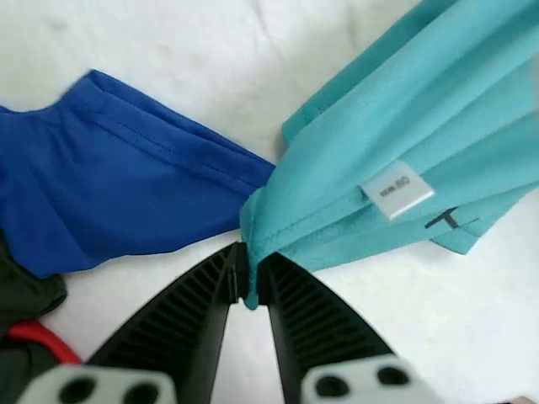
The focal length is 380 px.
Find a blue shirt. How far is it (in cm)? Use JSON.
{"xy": [110, 194], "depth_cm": 18.2}
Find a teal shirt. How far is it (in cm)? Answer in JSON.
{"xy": [404, 118], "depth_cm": 13.5}
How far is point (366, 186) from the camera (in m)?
0.135
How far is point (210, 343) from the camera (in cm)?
9.7
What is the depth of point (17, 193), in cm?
18.3
